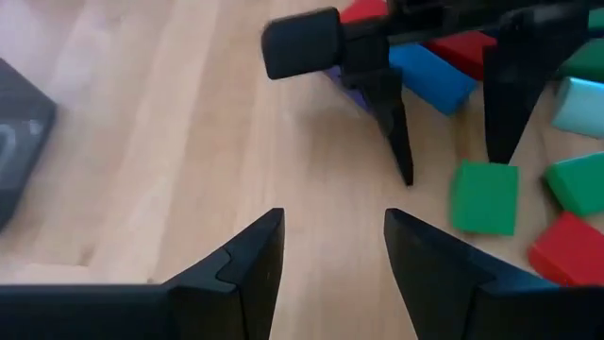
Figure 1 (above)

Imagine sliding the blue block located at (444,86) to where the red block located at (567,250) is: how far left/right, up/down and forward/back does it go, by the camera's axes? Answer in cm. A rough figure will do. Right 4 centimetres, then down 10 centimetres, then back 5 centimetres
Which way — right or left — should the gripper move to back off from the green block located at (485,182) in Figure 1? Left
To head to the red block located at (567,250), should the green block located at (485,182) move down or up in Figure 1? Down
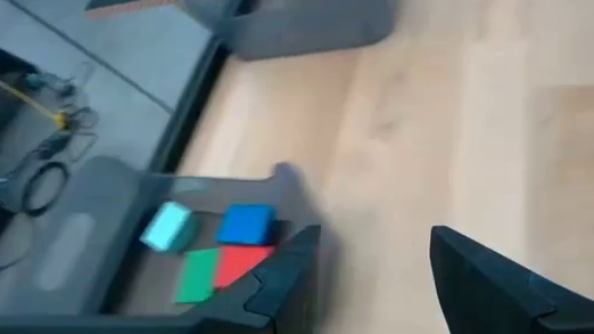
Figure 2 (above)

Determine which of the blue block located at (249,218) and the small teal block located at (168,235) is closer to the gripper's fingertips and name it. The blue block
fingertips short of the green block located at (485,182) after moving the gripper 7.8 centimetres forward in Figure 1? No
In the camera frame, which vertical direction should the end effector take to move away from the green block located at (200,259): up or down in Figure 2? Up
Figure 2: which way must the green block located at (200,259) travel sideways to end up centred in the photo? Right
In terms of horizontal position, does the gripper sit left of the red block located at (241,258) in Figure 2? No
